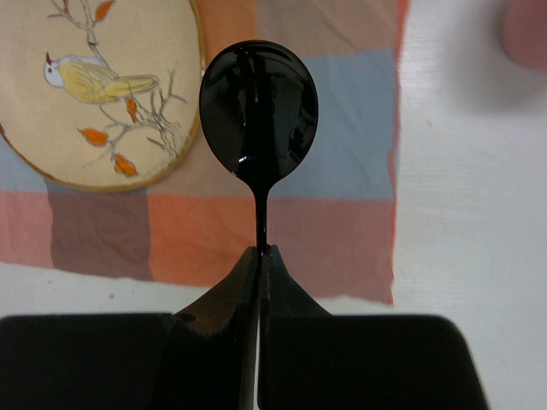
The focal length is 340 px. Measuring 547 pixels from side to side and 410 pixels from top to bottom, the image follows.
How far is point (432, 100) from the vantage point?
0.251 metres

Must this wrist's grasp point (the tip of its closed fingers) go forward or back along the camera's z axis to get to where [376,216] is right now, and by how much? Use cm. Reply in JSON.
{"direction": "forward", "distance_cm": 9.9}

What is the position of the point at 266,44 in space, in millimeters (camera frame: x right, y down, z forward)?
(-3, -55, 113)

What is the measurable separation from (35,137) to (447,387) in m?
0.356

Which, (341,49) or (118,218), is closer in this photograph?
(341,49)

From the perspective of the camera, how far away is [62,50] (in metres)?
0.279

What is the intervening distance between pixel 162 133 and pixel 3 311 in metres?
0.274

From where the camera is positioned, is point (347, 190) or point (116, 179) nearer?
point (347, 190)

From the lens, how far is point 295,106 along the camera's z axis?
11.9 cm

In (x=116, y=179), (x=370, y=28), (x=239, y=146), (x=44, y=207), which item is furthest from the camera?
(x=44, y=207)

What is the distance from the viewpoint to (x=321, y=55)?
0.796 feet

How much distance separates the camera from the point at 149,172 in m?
0.282

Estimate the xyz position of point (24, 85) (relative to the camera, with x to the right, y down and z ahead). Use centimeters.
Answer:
(-21.6, -10.5, 28.8)

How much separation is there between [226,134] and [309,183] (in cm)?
14.7

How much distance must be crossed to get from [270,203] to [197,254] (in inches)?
3.23

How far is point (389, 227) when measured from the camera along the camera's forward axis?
24.7 cm

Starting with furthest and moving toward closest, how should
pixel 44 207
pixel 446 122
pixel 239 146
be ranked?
pixel 44 207 > pixel 446 122 > pixel 239 146

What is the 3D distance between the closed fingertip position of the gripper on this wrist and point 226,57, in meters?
0.079

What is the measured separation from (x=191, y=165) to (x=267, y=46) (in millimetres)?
183

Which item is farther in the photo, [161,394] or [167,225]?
[167,225]

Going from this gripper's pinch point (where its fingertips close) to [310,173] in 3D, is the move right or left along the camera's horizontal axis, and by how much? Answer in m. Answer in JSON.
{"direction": "right", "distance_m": 0.033}

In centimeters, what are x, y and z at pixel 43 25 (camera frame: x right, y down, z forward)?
(-19.1, -15.1, 27.6)

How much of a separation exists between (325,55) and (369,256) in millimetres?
151

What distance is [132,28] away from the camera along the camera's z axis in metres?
0.264

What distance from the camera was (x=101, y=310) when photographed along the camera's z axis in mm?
336

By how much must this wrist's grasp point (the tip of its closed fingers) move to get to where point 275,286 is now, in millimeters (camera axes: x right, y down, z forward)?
(5, 3, -55)

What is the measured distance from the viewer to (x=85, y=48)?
10.83 inches
